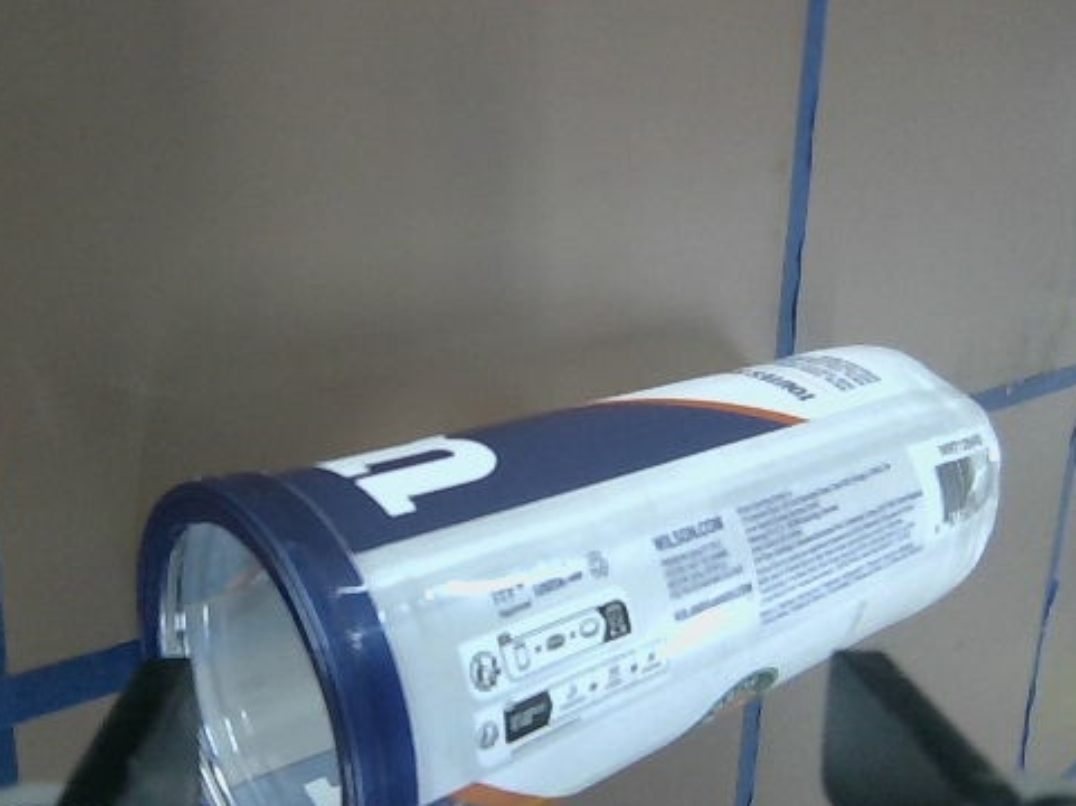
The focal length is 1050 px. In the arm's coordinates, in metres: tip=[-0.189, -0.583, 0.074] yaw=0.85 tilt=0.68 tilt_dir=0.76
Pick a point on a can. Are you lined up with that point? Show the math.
Can: at (640, 605)
Going straight down, the gripper lands at: (492, 663)
Offset right in the image ≈ 0.035 m
Offset up in the image ≈ -0.001 m
Image right, in the arm's axes = (cos(yaw), sin(yaw)) = (cos(0.85), sin(0.85)) = (0.660, 0.751)
Image up, in the arm's axes = (-sin(yaw), cos(yaw)) = (-0.751, 0.660)
Move = offset right × image right + offset up × image up = 0.035 × (0.660, 0.751) + (-0.001) × (-0.751, 0.660) = (0.024, 0.026) m
New position = tip + move = (-0.189, -0.583) + (0.024, 0.026) = (-0.165, -0.557) m
Length of the move = √(0.024² + 0.026²) = 0.035 m
Lined up (within 0.02 m)? 0.035 ≥ 0.02, so no
